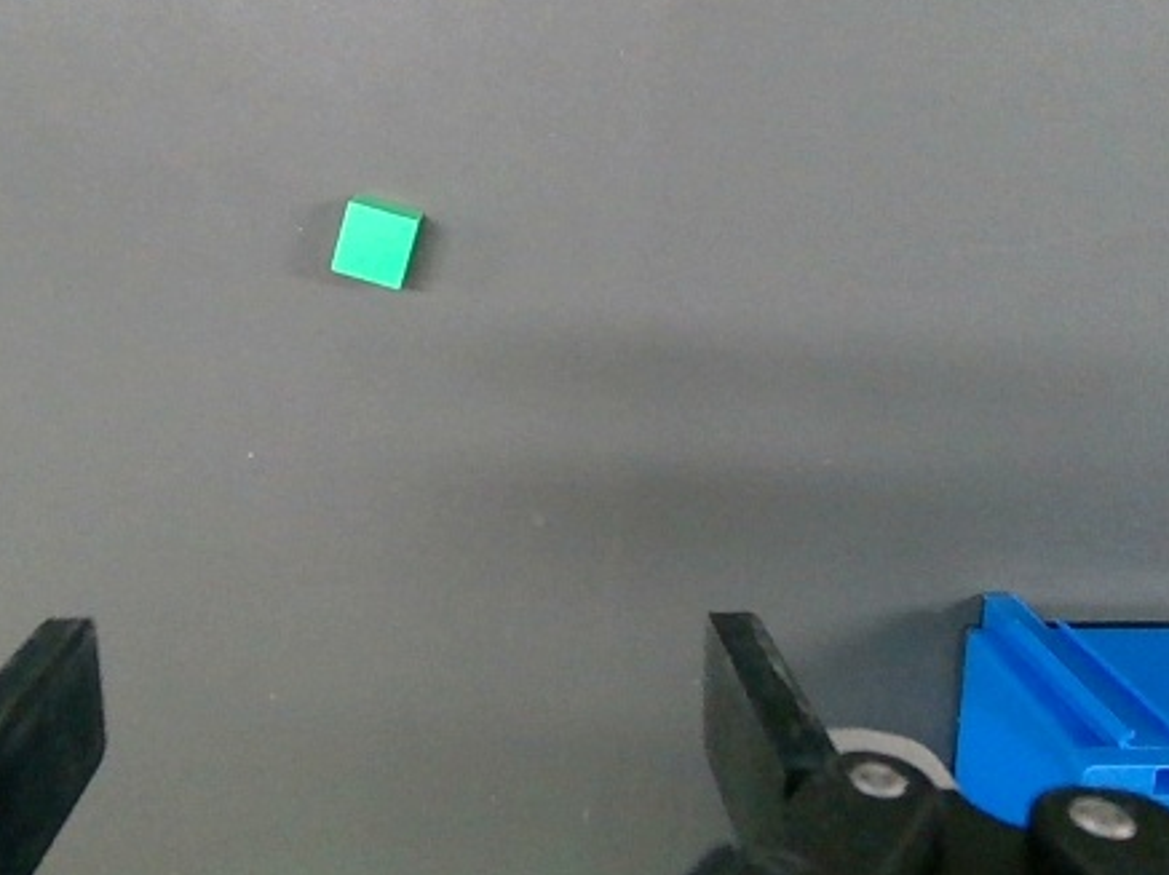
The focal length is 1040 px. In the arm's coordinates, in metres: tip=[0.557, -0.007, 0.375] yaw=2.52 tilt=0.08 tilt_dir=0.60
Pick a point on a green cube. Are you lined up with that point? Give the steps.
Green cube: at (375, 239)
Going straight down, the gripper lands at: (472, 291)
Gap right in the image ≈ -0.047 m
Gap up in the image ≈ 0.030 m
Image right, in the arm's axes = (cos(yaw), sin(yaw)) = (cos(2.52), sin(2.52)) = (-0.813, 0.582)
Image up, in the arm's axes = (-sin(yaw), cos(yaw)) = (-0.582, -0.813)
Move = gap right · image right + gap up · image up = -0.047 · (-0.813, 0.582) + 0.030 · (-0.582, -0.813) = (0.021, -0.052) m
Target = tip + move = (0.557, -0.007) + (0.021, -0.052) = (0.578, -0.059) m
Distance to move = √(0.021² + (-0.052)²) = 0.056 m
Lined up (within 0.02 m)? 0.056 ≥ 0.02, so no
